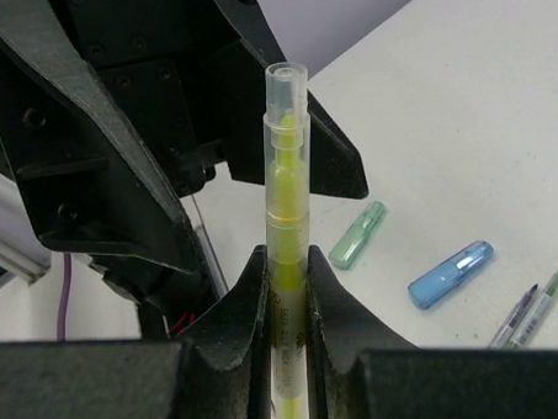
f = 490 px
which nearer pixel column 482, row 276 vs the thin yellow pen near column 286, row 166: The thin yellow pen near column 286, row 166.
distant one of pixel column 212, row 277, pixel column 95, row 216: Pixel column 212, row 277.
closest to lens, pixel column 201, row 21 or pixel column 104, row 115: Pixel column 104, row 115.
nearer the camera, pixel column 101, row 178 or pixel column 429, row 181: Pixel column 101, row 178.
